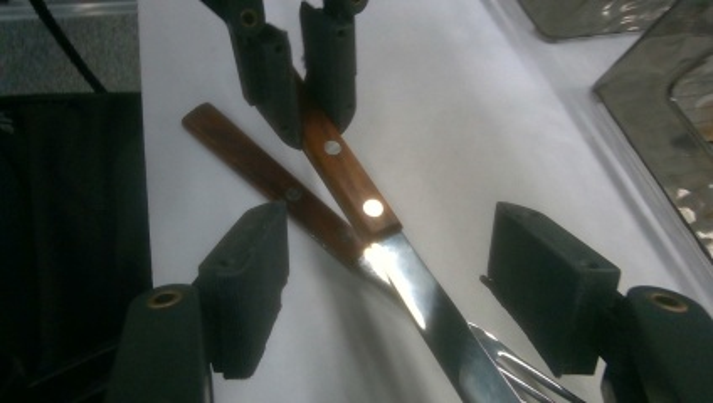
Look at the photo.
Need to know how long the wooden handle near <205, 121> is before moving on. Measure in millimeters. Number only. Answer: 97
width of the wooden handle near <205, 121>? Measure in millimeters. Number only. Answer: 13
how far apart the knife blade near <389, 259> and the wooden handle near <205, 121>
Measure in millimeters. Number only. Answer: 102
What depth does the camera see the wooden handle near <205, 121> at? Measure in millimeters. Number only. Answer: 158
